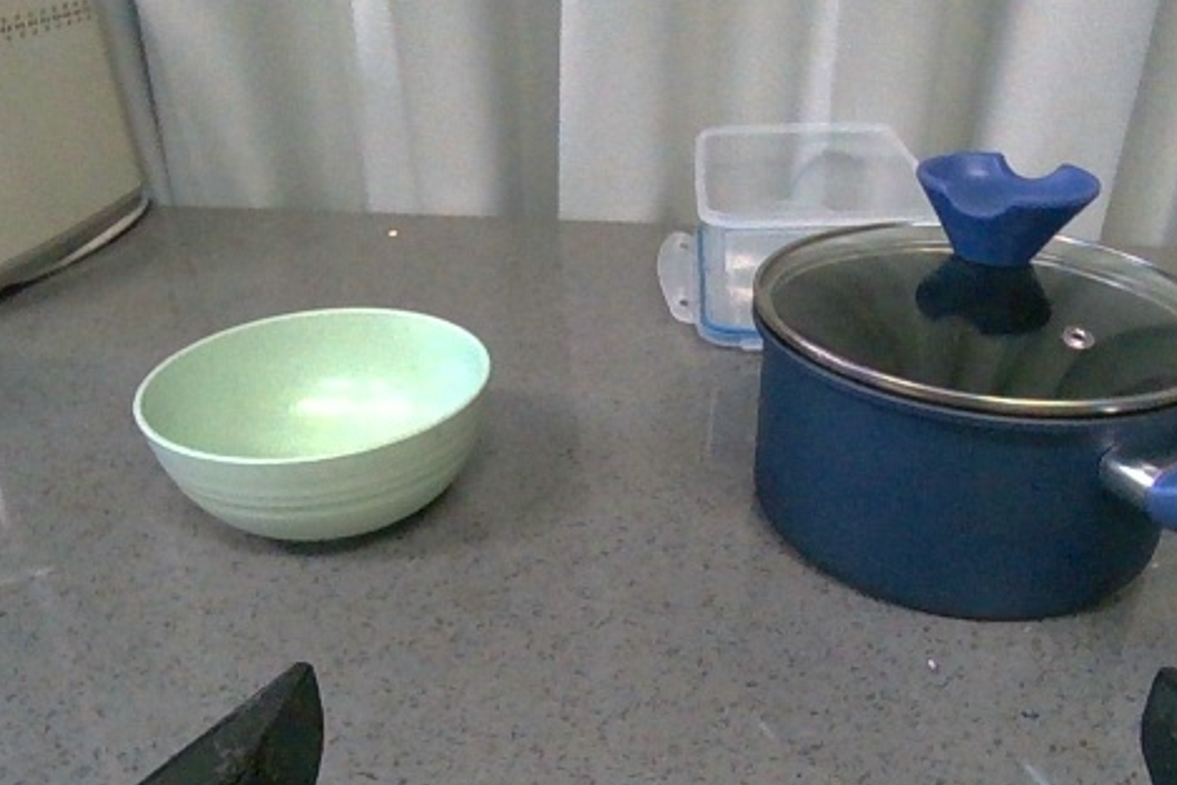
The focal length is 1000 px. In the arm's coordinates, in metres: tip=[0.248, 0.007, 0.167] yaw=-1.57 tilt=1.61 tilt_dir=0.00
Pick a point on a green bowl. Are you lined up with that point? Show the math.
Green bowl: at (319, 425)
Spot straight below the gripper: below the image
Offset right in the image ≈ -0.146 m
Offset up in the image ≈ 0.312 m
Image right, in the arm's axes = (cos(yaw), sin(yaw)) = (cos(-1.57), sin(-1.57)) = (0.001, -1.000)
Image up, in the arm's axes = (-sin(yaw), cos(yaw)) = (1.000, 0.001)
Move = offset right · image right + offset up · image up = -0.146 · (0.001, -1.000) + 0.312 · (1.000, 0.001) = (0.312, 0.146) m
Target = tip + move = (0.248, 0.007) + (0.312, 0.146) = (0.560, 0.153) m
Length of the move = √(0.312² + 0.146²) = 0.344 m
Lined up (within 0.02 m)? 0.344 ≥ 0.02, so no
